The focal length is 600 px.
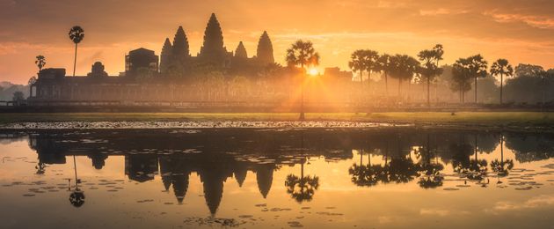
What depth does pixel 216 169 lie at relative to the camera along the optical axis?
2434 centimetres

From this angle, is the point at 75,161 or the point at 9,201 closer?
the point at 9,201

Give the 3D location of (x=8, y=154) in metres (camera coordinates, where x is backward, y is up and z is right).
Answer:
(-31.23, -2.07, -13.92)

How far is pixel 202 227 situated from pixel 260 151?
18391mm

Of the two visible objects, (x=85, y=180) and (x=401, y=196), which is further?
(x=85, y=180)

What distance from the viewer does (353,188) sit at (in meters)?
20.0

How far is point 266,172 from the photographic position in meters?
23.8

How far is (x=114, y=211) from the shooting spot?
15891mm

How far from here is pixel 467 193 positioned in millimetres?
18812

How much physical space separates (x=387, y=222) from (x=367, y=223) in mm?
535

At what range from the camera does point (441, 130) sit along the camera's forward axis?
52.0 metres

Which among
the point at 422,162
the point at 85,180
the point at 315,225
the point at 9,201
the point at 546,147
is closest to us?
the point at 315,225

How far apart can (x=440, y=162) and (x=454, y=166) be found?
4.48 feet

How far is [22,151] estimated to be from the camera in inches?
1291

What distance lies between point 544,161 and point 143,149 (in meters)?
20.3

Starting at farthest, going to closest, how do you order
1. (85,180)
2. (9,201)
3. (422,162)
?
(422,162) → (85,180) → (9,201)

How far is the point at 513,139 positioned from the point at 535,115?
36.2m

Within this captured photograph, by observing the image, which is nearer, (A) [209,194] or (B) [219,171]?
(A) [209,194]

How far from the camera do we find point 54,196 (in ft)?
59.6

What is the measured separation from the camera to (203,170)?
24031 mm

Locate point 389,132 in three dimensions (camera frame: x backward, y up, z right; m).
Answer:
(-49.16, -1.47, 9.14)

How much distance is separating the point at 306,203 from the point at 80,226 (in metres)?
6.17

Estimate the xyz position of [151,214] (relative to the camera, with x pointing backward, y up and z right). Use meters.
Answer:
(-15.58, -2.58, -3.24)
